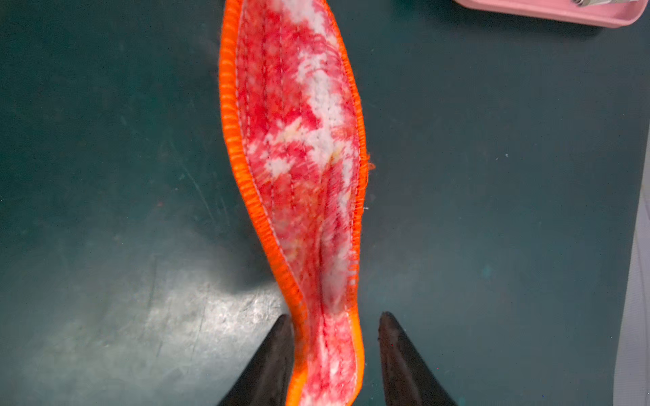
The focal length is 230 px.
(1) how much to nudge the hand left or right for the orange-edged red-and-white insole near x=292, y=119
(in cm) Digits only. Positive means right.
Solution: -2.2
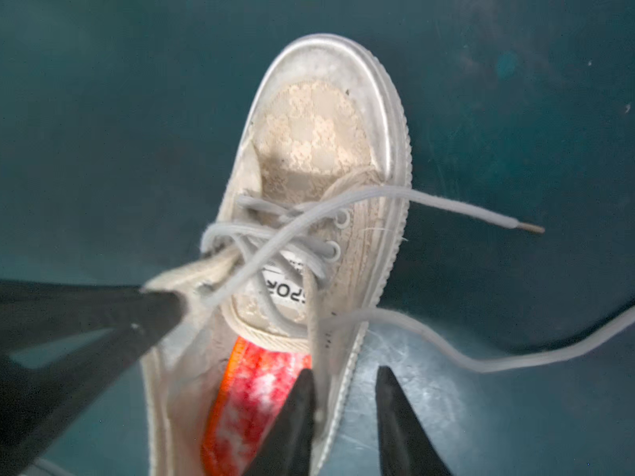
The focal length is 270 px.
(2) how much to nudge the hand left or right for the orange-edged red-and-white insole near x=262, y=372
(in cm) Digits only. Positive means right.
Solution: -4.6
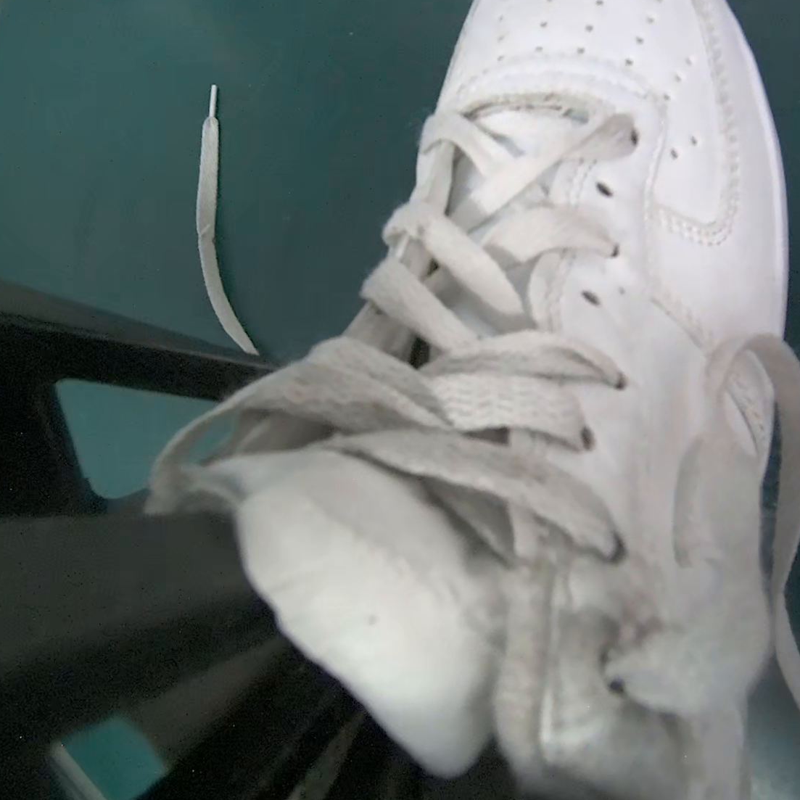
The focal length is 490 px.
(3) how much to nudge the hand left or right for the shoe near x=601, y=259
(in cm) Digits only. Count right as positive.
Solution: 2.2
